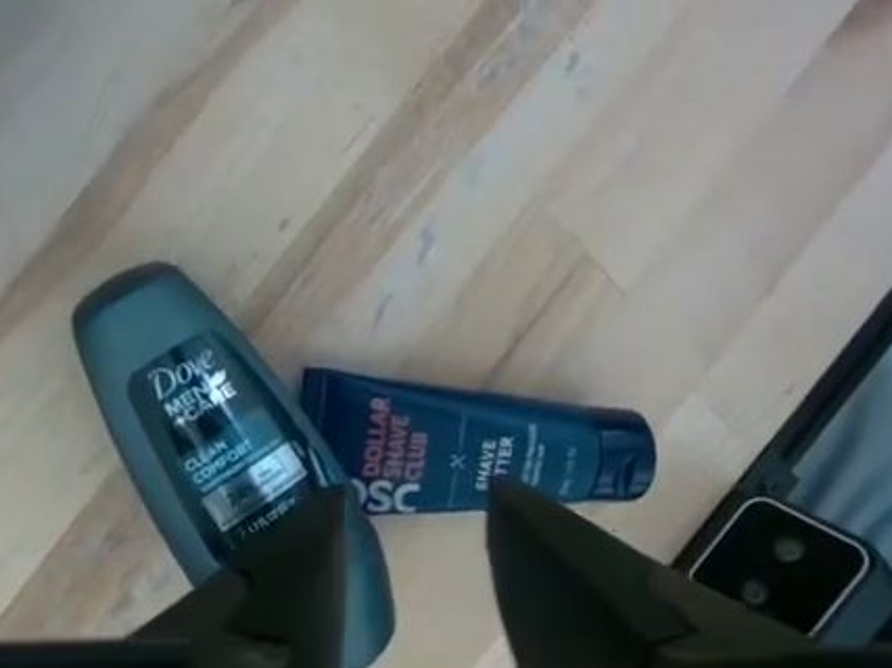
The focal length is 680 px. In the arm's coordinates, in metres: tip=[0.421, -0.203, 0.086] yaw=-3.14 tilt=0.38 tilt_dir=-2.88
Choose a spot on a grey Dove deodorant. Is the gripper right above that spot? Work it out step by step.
Grey Dove deodorant: at (199, 424)
Where the gripper would land: (308, 404)
Gap right in the picture ≈ -0.027 m
Gap up in the picture ≈ -0.001 m
Picture right, in the arm's axes = (cos(yaw), sin(yaw)) = (cos(-3.14), sin(-3.14)) = (-1.000, -0.002)
Picture up, in the arm's axes = (-sin(yaw), cos(yaw)) = (0.002, -1.000)
Move = gap right * picture right + gap up * picture up = -0.027 * (-1.000, -0.002) + (-0.001) * (0.002, -1.000) = (0.027, 0.001) m
Target = tip + move = (0.421, -0.203) + (0.027, 0.001) = (0.448, -0.202) m
Length of the move = sqrt(0.027^2 + 0.001^2) = 0.027 m
Lined up (within 0.02 m)? 0.027 >= 0.02, so no
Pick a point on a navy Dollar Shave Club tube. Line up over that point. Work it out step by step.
Navy Dollar Shave Club tube: at (481, 458)
Where the gripper would land: (308, 404)
Gap right in the picture ≈ 0.051 m
Gap up in the picture ≈ -0.022 m
Picture right, in the arm's axes = (cos(yaw), sin(yaw)) = (cos(-3.14), sin(-3.14)) = (-1.000, -0.002)
Picture up, in the arm's axes = (-sin(yaw), cos(yaw)) = (0.002, -1.000)
Move = gap right * picture right + gap up * picture up = 0.051 * (-1.000, -0.002) + (-0.022) * (0.002, -1.000) = (-0.051, 0.022) m
Target = tip + move = (0.421, -0.203) + (-0.051, 0.022) = (0.370, -0.181) m
Length of the move = sqrt((-0.051)^2 + 0.022^2) = 0.056 m
Already lined up (within 0.02 m)? 0.056 >= 0.02, so no
